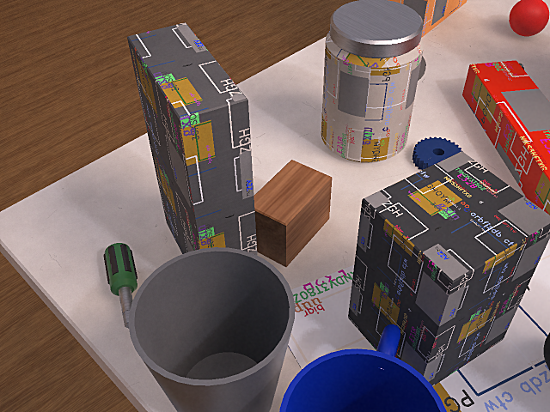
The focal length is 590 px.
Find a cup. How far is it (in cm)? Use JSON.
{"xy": [214, 330], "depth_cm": 37.8}
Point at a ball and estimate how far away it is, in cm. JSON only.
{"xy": [528, 17], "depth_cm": 65.8}
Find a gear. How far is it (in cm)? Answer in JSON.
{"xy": [433, 151], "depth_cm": 53.0}
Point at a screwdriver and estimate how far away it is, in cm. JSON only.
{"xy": [121, 275], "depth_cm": 42.0}
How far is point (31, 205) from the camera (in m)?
0.501
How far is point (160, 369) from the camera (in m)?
0.287
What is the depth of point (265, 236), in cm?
43.8
